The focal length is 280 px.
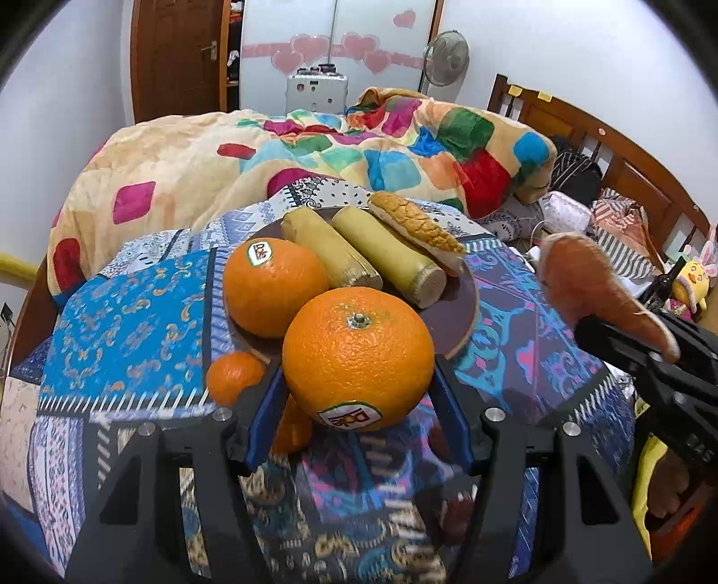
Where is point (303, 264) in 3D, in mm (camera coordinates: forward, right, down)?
(150, -31, -14)

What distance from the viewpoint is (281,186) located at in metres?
0.37

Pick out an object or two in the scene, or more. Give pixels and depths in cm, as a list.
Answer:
- dark round plate [453,310]: 19.6 cm
- large orange [358,357]: 8.7 cm
- pomelo wedge [418,227]: 19.3 cm
- colourful quilt [359,148]: 52.2 cm
- blue patterned cloth [135,315]: 17.4 cm

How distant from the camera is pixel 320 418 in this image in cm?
8.9

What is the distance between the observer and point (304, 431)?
0.12 meters

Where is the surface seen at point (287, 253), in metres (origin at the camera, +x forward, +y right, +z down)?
(0.148, -0.040, -0.020)

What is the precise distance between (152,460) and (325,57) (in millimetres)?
2108

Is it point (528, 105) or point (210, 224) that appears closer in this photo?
point (210, 224)

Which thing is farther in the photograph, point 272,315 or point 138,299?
point 138,299

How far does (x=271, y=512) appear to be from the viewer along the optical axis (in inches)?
4.00

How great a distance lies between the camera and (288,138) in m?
0.61

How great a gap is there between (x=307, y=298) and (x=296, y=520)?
12.2 cm

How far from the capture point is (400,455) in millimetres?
133

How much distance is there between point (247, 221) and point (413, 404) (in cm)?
35.0

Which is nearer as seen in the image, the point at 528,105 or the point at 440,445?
the point at 440,445

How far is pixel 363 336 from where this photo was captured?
0.300ft

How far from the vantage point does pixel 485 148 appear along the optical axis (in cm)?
53.9

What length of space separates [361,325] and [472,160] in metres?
0.63
